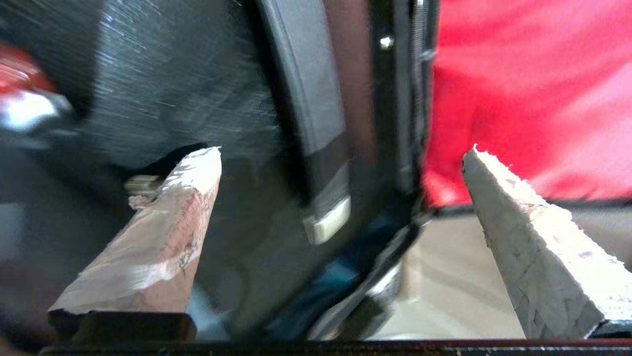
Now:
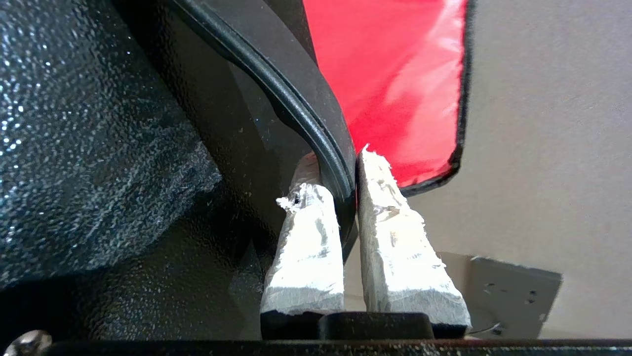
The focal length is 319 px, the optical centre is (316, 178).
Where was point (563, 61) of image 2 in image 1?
out of view
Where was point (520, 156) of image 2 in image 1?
out of view
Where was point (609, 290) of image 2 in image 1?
out of view
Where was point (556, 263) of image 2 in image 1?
out of view
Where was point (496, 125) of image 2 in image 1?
out of view
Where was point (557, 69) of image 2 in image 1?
out of view
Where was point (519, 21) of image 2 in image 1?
out of view
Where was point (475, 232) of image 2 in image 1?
out of view
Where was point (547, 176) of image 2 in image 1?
out of view
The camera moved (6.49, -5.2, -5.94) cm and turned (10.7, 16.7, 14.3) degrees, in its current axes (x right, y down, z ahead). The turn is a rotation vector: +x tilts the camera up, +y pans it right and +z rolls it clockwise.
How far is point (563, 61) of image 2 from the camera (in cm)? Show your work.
In image 1: out of view, so can't triangulate
Estimated depth ≈ 24.5 cm
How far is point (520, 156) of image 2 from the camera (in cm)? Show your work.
In image 1: out of view, so can't triangulate
Estimated depth ≈ 30.2 cm
